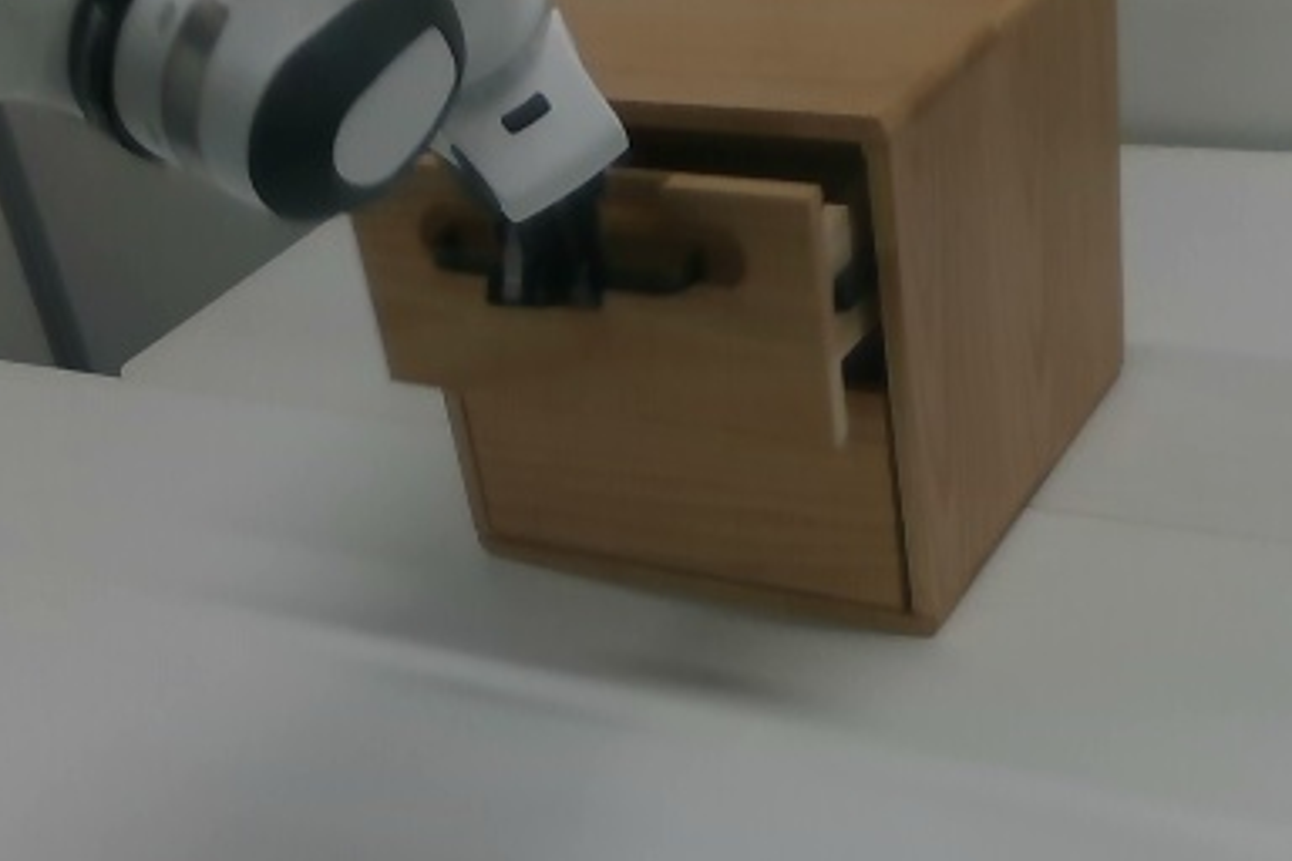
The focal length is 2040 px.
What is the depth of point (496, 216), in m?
0.970
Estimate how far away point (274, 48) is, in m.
0.767
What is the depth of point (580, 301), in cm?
106.7
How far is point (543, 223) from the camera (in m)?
0.988
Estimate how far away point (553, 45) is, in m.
0.880
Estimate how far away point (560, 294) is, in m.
1.016
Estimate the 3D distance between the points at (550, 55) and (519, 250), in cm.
12.7
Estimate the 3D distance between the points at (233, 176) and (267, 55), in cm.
5.2
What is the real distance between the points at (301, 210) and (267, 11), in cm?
7.9
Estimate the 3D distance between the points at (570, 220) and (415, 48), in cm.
21.6
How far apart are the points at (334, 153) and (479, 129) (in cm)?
10.3
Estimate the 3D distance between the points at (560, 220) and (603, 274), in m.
0.096
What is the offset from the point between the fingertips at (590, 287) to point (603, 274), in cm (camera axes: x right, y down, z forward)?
0.7, -0.7, -0.2
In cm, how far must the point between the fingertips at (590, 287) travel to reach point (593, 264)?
1.5
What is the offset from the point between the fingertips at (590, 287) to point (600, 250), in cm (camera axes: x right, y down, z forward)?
0.7, -1.6, -2.2
